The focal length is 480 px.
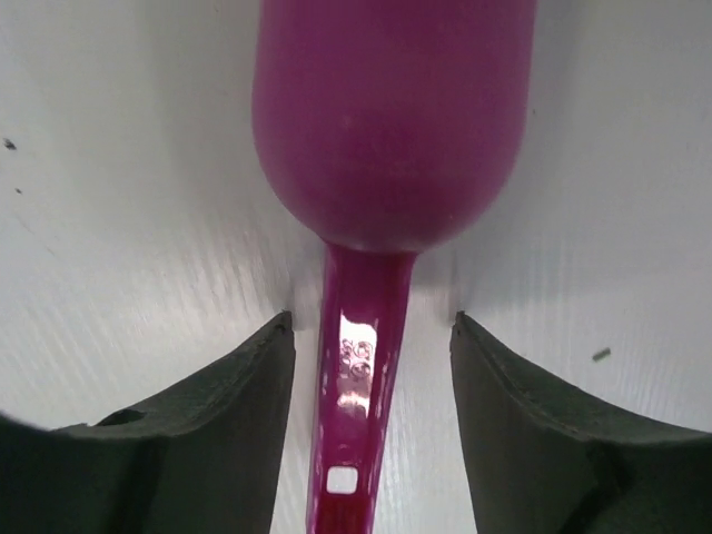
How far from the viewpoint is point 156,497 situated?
0.186ft

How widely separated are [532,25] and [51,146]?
0.406 ft

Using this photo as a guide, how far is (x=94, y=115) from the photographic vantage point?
0.404 ft

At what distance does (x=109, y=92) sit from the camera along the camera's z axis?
0.12 meters

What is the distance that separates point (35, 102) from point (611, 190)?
0.498ft

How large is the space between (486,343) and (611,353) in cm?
7.0

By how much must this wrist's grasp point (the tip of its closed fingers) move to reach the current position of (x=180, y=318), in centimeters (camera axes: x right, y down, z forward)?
(-6.0, -0.1, 0.4)

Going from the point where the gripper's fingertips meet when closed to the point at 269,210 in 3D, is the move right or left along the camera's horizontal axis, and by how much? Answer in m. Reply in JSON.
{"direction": "left", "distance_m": 0.029}

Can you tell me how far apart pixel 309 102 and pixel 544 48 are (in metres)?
0.06

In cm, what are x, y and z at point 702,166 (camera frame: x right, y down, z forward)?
(9.4, -2.7, 12.5)

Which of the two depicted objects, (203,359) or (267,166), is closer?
(267,166)

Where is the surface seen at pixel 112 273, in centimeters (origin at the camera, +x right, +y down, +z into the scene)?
(-7.2, 0.2, 14.5)

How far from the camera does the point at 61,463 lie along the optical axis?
0.04 metres

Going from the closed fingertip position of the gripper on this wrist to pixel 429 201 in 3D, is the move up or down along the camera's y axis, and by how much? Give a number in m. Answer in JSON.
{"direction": "up", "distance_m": 0.031}

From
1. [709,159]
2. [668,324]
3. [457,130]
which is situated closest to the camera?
[457,130]

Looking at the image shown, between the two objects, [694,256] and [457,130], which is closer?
[457,130]

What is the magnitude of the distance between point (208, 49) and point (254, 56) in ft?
0.04

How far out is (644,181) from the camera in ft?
0.42

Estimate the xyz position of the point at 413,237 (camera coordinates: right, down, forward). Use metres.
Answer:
(0.013, -0.007, 0.108)

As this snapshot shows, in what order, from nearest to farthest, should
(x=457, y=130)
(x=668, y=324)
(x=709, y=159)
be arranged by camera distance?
(x=457, y=130)
(x=709, y=159)
(x=668, y=324)

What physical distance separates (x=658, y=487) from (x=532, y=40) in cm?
10.0

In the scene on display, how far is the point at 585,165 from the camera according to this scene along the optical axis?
0.13m

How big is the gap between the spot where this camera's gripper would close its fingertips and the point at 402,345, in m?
0.01

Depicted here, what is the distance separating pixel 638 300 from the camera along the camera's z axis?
146mm

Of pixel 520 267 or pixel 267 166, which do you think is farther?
pixel 520 267

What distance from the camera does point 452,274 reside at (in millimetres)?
143

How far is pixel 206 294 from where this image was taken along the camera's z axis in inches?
5.83
